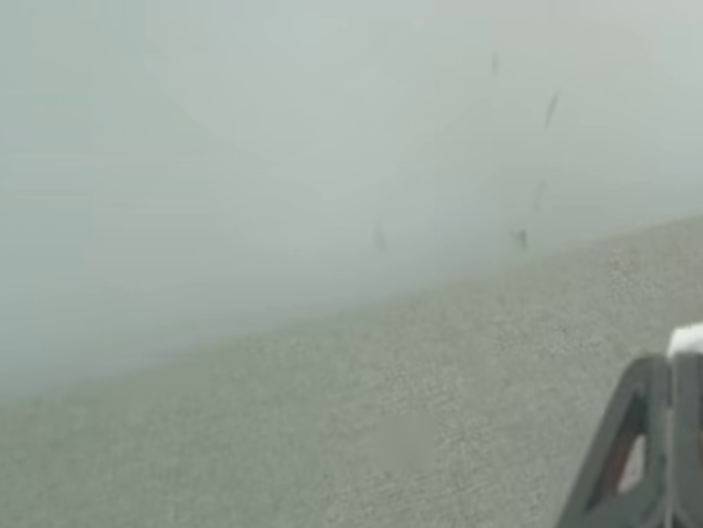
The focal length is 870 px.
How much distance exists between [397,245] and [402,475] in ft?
0.902

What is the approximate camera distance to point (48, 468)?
1.140ft

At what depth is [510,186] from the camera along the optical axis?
1.802 ft

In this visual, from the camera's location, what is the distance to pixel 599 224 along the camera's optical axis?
0.575 m

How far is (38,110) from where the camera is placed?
486 millimetres

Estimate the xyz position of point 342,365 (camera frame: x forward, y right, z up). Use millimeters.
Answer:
(360, -3, -40)

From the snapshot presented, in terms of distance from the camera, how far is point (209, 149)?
1.671 ft

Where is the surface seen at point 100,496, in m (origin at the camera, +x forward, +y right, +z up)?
(0.328, -0.080, -0.078)

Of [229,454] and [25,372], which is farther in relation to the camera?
[25,372]

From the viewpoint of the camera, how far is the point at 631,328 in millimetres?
334

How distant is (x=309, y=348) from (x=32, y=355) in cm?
23.9

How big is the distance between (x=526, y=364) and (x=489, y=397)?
0.022m

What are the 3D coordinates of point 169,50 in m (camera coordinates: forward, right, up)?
(0.478, -0.084, 0.104)

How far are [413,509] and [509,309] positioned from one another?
4.37 inches

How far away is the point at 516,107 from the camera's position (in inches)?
20.55

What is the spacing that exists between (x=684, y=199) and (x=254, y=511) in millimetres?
395

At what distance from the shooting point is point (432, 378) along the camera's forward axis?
1.105 ft

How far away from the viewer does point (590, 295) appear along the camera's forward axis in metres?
0.363

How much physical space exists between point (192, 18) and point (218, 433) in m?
0.223
